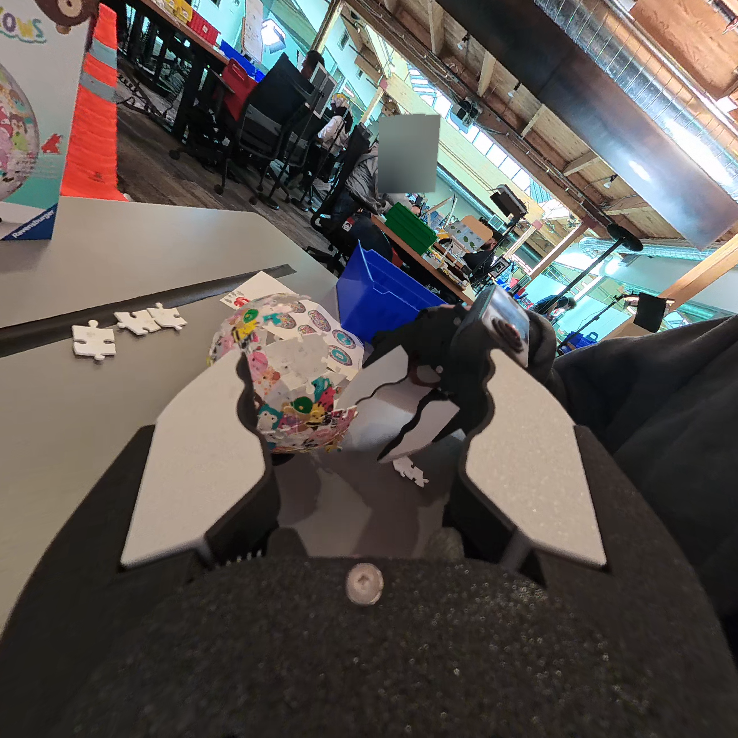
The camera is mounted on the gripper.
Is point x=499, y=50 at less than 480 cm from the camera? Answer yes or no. yes
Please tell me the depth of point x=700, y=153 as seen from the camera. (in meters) approximately 2.732 m
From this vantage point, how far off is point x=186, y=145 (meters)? approximately 2.792 m
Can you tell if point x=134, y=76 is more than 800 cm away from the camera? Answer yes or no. no
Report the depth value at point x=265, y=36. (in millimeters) approximately 3132 mm
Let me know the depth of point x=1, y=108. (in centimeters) approximately 20.6 cm
